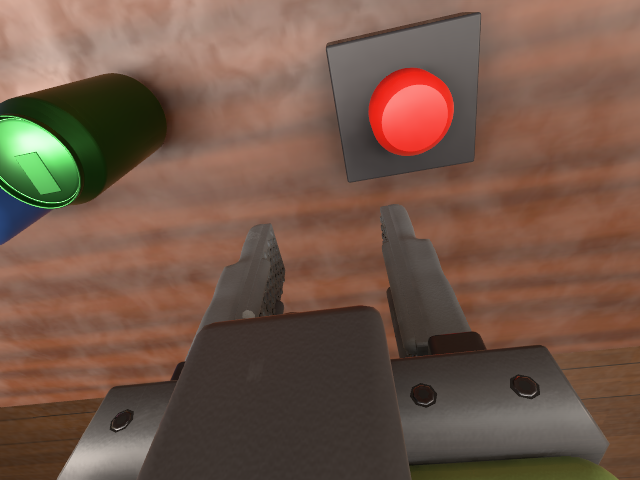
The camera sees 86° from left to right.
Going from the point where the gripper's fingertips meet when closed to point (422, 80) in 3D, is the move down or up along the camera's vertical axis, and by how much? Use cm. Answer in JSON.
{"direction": "up", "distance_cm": 9.9}

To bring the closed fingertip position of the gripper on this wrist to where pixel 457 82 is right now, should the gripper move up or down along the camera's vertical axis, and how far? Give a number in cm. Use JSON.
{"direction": "up", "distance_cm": 10.9}

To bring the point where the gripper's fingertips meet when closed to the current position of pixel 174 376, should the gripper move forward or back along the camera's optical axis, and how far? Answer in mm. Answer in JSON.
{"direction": "back", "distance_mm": 70}

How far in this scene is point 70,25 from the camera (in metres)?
0.257

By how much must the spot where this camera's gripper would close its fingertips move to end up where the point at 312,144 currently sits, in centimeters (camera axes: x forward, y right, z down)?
(14.3, -1.1, -8.4)

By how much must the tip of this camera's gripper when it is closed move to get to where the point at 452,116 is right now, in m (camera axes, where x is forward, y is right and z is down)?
(0.070, 0.083, -0.082)

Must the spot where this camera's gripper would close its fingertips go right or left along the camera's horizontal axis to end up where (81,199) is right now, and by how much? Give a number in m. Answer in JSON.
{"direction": "left", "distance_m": 0.151}

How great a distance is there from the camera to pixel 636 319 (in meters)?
0.404

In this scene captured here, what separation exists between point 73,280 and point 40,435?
2469mm

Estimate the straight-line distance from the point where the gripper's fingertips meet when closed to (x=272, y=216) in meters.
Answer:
0.193

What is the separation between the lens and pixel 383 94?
22.0 centimetres

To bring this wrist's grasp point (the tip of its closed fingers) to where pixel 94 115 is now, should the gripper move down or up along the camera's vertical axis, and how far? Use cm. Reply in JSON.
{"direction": "up", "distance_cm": 7.5}

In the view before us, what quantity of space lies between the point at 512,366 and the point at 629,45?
1.040ft

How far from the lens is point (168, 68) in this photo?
271 millimetres

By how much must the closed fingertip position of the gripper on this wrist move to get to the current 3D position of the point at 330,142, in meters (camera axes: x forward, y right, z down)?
(0.142, 0.005, -0.085)

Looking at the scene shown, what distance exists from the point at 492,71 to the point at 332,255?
0.705ft

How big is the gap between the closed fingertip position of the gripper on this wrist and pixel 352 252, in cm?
20.8

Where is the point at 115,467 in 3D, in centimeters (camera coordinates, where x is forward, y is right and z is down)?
(6.3, -3.7, 4.2)

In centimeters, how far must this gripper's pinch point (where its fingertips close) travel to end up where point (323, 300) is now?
25.4

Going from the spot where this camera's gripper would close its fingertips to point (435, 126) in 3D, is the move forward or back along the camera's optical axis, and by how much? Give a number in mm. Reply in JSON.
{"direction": "forward", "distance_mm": 65}
